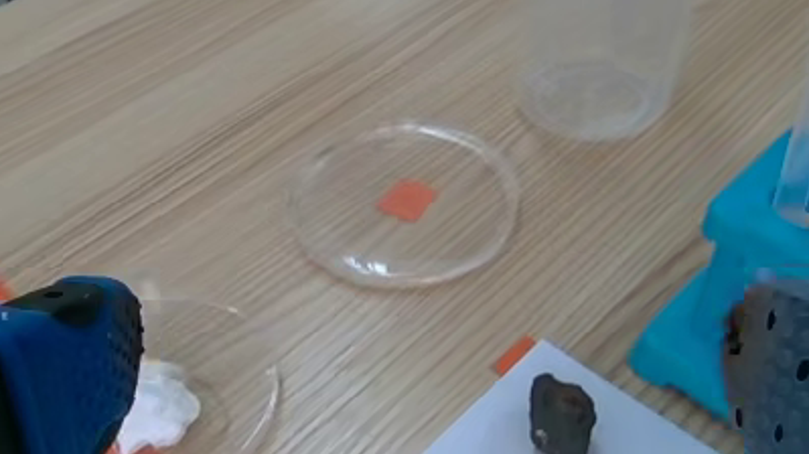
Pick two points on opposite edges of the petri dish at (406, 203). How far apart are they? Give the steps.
Physical span ≈ 9.2 cm
Edges: (288, 204), (518, 204)
Apparent span = 518 − 288 = 230 px
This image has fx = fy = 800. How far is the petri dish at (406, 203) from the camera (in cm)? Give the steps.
Depth = focal length × physical span / apparent span = 800 × 9.2 / 230 = 32.0 cm
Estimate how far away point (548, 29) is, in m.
0.311
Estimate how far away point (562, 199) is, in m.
0.317
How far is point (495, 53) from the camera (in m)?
0.389
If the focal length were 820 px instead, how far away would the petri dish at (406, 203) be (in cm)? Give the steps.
Depth = focal length × physical span / apparent span = 820 × 9.2 / 230 = 32.8 cm
